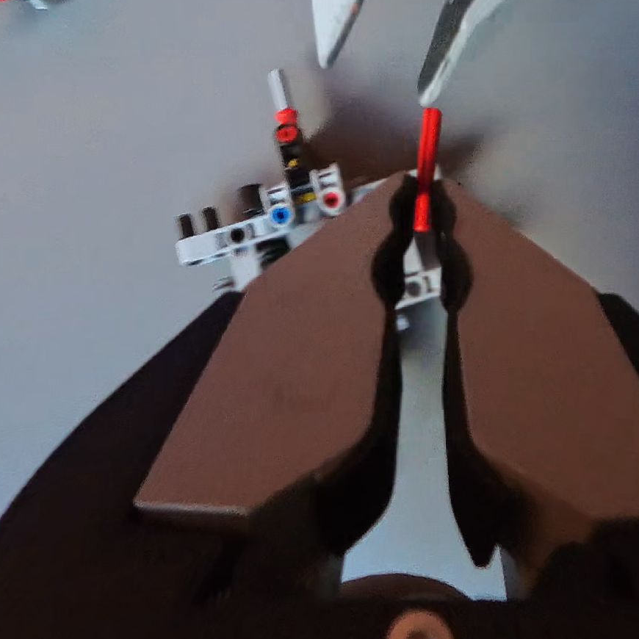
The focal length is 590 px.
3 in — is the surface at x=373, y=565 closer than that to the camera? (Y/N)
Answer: N
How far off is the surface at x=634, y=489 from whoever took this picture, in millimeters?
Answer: 64 mm, roughly.
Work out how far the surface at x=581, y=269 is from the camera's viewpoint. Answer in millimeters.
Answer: Its depth is about 190 mm.
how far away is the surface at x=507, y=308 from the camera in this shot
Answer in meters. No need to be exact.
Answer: It's about 0.09 m away.
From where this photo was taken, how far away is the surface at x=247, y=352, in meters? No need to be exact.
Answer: Estimated at 0.09 m.
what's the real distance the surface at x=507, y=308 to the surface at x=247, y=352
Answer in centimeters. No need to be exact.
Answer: I get 4 cm.
